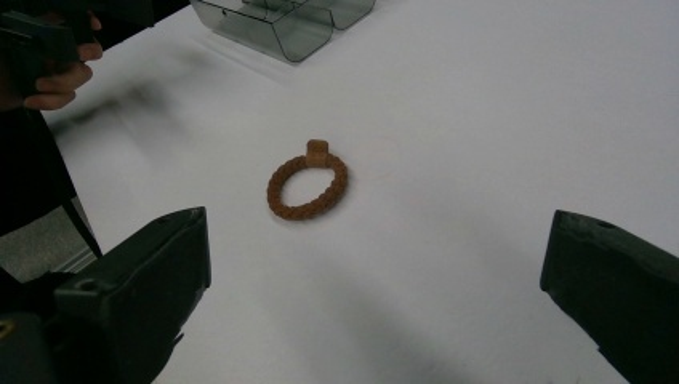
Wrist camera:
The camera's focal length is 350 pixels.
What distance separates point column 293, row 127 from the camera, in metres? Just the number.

0.267

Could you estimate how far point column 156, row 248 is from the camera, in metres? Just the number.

0.061

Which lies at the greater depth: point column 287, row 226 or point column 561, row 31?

point column 561, row 31

